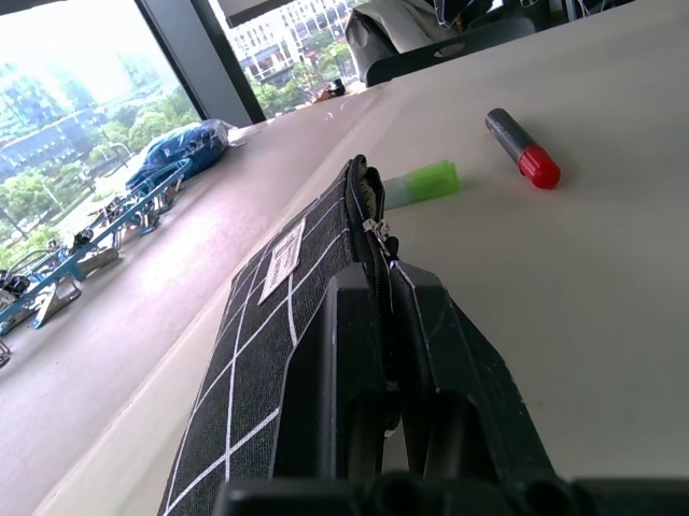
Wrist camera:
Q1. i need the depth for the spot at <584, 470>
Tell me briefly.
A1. About 12.7 centimeters.

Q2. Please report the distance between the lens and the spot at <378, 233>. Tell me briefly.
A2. The depth is 14.1 centimeters.

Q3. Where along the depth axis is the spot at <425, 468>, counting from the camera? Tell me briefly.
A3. Maybe 6.9 centimeters.

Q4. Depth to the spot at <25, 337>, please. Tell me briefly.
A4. Close to 41.5 centimeters.

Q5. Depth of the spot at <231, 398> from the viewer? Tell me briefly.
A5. 13.9 centimeters, roughly.

